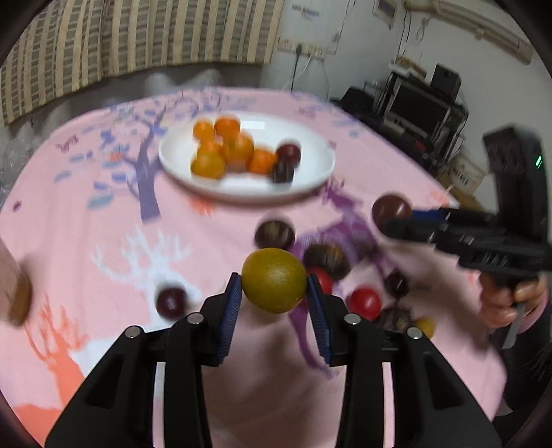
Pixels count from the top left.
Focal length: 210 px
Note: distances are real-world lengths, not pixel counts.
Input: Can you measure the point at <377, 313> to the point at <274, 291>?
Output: 0.108 metres
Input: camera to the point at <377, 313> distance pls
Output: 0.153 metres
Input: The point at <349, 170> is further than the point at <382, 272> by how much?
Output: 0.132 metres
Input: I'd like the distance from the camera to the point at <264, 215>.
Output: 0.230 metres
